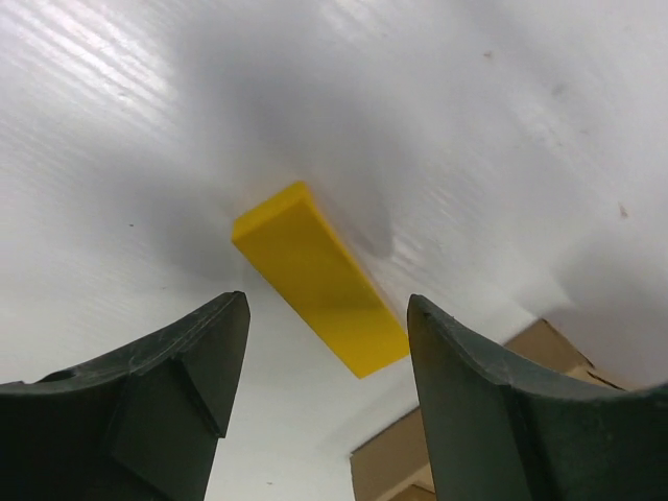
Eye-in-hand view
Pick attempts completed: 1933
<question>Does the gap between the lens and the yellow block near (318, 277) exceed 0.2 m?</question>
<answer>nope</answer>
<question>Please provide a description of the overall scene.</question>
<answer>A yellow rectangular block rests on a smooth, pale surface that bears some small marks and specks. Two dark gripper fingers extend into view from the bottom corners. A brown object resembling cardboard or wood is partly visible at the lower right, behind one of the fingers.</answer>
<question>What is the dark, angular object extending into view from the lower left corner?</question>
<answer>It is one of the fingers of the gripper.</answer>
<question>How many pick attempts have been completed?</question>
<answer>1933 pick attempts</answer>
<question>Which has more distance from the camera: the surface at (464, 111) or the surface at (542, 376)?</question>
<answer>Of the pair the surface at (542, 376) and the surface at (464, 111), the one farther out is the surface at (464, 111).</answer>
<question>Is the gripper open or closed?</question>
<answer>It is open.</answer>
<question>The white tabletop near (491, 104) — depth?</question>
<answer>The white tabletop near (491, 104) lies at roughly 0.133 m from the camera.</answer>
